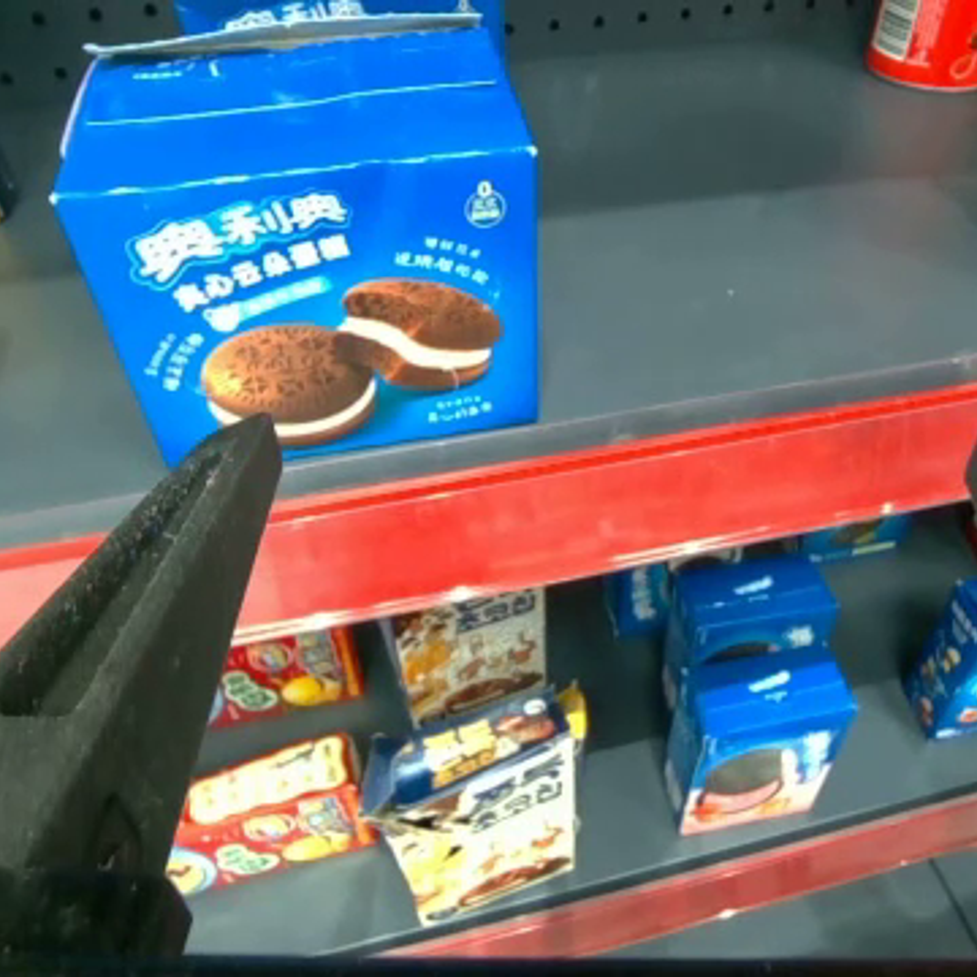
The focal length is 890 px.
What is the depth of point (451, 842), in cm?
50.0
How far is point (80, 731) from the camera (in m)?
0.076
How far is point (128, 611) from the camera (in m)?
0.090
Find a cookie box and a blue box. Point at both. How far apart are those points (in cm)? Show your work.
Cookie box: pixel (766, 706), depth ≈ 52.6 cm
Blue box: pixel (297, 175), depth ≈ 20.3 cm
Offset in the image plane ≈ 27.1 cm
Depth offset = 52.6 − 20.3 = 32.3 cm
Total distance = √(offset in the image plane² + depth offset²) = √(27.1² + 32.3²) = 42.2 cm
